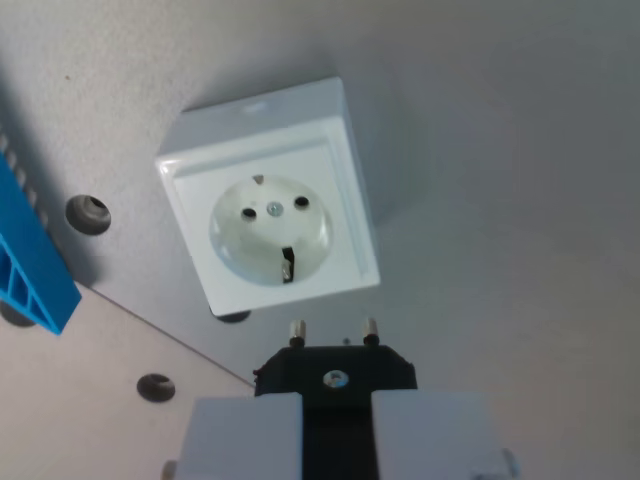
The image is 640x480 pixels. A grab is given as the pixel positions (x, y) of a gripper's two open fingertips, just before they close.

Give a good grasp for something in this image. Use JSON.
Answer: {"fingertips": [[169, 215], [391, 165]]}

